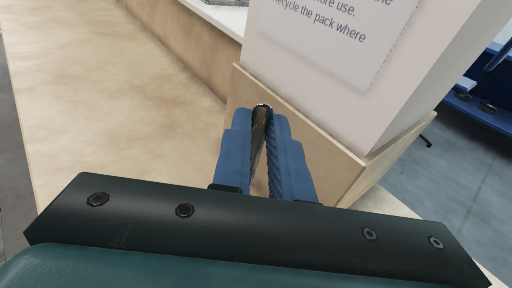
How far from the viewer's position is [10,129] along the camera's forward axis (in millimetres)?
1582

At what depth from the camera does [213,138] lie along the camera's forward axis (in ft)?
1.877

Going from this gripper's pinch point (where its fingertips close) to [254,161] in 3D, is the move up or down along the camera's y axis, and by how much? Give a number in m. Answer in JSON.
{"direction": "down", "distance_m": 0.026}

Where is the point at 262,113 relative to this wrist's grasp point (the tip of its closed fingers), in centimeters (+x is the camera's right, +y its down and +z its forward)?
(0.2, -0.6, -1.1)

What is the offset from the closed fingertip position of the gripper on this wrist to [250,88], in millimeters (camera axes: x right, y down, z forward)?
(-12, -84, 252)

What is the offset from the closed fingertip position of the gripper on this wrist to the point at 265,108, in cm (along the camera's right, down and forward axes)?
(0.4, -0.8, -1.3)

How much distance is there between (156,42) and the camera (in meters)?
0.917

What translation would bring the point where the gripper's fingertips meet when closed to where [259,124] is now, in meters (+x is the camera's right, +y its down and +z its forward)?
(0.000, 0.001, -0.005)

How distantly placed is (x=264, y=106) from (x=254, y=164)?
4.7cm

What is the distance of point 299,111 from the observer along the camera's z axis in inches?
13.48

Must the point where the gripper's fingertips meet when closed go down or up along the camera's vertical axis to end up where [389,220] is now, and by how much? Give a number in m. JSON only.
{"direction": "down", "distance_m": 0.036}

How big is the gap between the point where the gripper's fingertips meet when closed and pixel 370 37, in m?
0.178

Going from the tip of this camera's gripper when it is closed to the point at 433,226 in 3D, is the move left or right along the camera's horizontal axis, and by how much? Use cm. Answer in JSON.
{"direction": "right", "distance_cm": 5.3}

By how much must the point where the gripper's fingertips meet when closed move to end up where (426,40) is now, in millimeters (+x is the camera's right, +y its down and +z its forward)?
(152, -80, 56)

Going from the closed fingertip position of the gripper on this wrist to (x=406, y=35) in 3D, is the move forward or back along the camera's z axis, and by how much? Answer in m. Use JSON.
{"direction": "forward", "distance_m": 0.066}

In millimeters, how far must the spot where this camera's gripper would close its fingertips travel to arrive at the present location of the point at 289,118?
210

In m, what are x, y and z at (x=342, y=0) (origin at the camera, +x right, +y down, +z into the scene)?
(0.094, -0.156, 0.251)

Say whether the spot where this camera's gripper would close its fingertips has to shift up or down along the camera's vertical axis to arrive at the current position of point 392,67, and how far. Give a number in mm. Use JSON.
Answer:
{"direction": "up", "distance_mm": 65}
